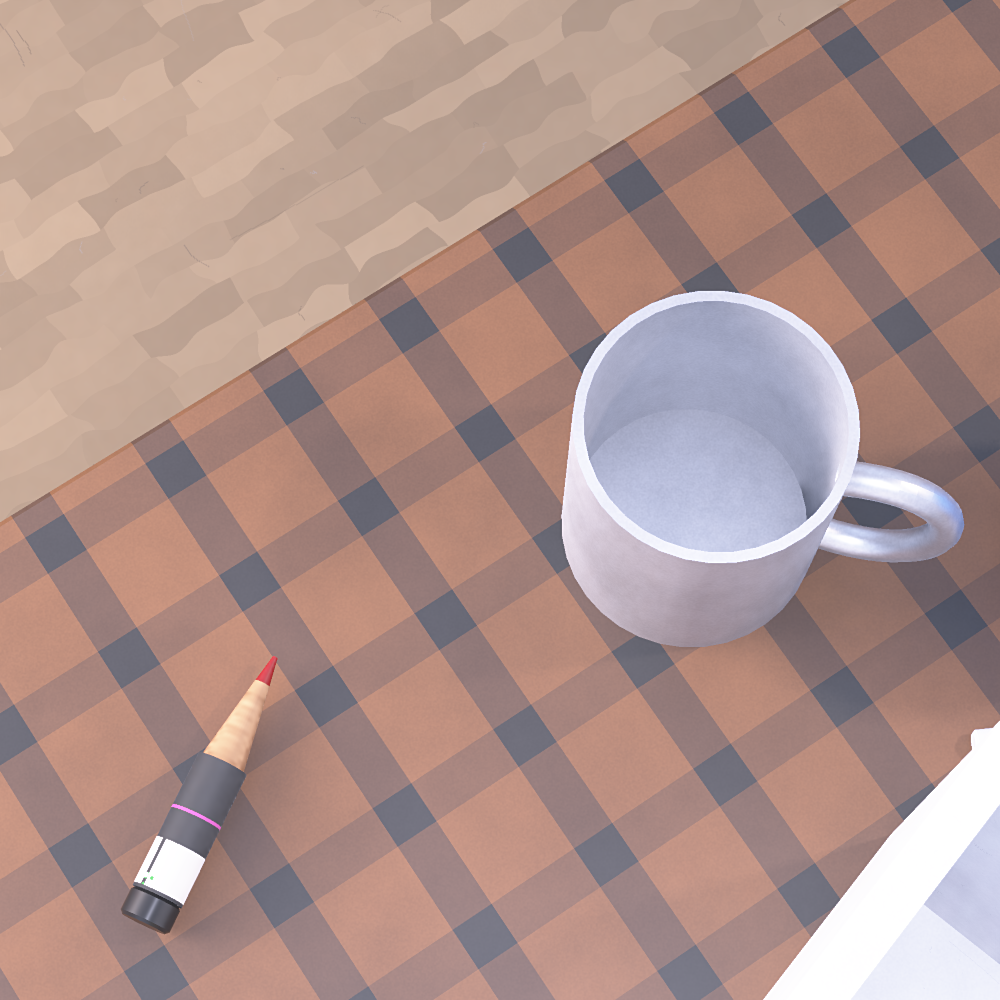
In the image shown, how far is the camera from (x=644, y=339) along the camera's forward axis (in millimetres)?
702

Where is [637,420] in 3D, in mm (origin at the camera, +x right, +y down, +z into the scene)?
(43, -25, 773)

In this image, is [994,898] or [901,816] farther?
[901,816]

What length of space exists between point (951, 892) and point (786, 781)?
0.07 metres

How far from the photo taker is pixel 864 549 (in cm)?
73.8

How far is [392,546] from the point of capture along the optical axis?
76.5 centimetres

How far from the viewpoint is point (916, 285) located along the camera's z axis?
0.79 meters

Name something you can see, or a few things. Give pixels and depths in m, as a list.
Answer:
- marker [197,815]: 0.724 m

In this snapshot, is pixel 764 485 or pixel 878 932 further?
pixel 764 485

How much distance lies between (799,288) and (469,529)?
0.430ft

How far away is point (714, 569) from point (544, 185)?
3.317ft

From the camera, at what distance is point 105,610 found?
2.487 ft

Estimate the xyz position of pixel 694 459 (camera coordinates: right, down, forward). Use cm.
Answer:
(6.0, -1.2, 76.9)

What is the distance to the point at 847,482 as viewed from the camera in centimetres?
67.2

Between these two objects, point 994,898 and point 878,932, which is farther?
point 994,898

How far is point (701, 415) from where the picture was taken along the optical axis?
774mm

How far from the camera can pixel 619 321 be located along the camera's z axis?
787 mm

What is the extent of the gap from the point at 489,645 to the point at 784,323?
0.14 m
